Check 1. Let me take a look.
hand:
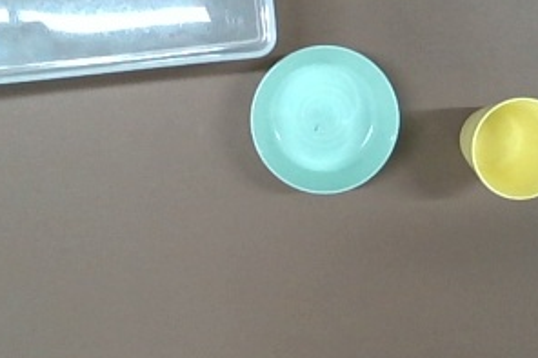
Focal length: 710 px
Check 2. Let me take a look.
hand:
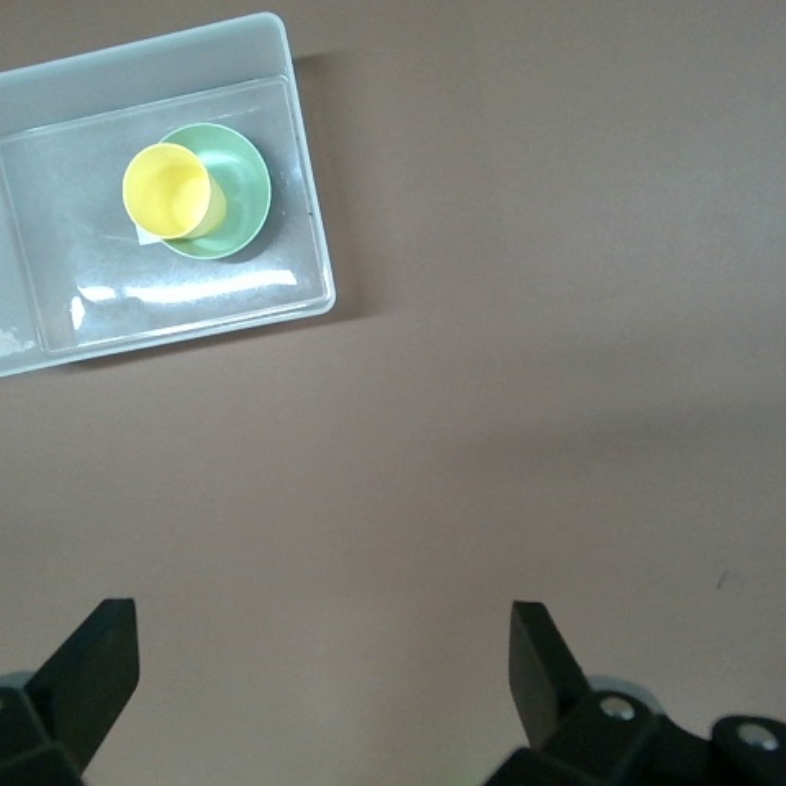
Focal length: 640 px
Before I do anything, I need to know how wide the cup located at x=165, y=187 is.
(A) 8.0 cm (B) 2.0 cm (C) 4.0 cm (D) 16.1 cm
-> (A) 8.0 cm
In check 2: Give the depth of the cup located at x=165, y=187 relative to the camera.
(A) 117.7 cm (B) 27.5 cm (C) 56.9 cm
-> (C) 56.9 cm
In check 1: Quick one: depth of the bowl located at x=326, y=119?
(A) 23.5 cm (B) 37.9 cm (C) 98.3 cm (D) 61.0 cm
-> (D) 61.0 cm
